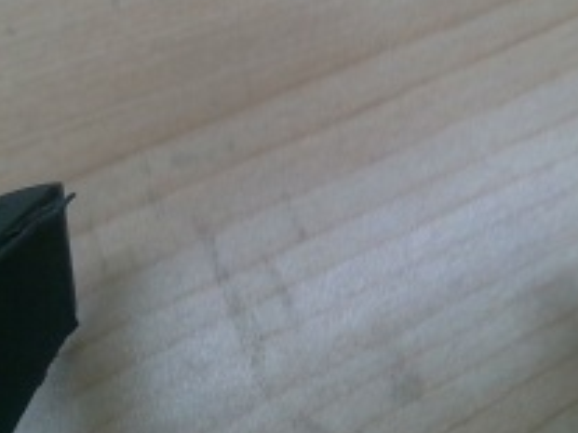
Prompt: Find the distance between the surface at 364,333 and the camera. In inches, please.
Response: 4.1

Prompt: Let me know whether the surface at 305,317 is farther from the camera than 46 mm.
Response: yes

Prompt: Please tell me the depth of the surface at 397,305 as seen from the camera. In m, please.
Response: 0.107

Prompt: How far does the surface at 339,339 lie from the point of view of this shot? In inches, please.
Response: 4.1

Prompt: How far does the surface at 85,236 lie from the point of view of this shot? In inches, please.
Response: 4.4

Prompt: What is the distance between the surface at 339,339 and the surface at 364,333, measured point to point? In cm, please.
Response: 0.4

